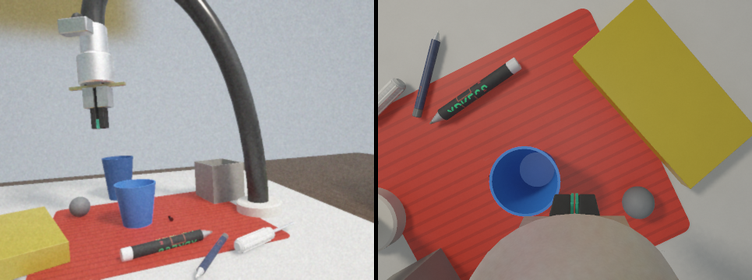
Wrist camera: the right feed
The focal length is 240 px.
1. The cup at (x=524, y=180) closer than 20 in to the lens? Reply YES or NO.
YES.
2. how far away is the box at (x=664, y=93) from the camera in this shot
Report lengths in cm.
Close to 29.9 cm.
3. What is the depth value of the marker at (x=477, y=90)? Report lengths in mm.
The camera is 328 mm from the marker at (x=477, y=90).
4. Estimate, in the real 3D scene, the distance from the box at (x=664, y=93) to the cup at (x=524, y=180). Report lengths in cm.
About 22.2 cm, straight-line.
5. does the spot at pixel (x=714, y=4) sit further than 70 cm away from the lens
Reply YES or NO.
NO.
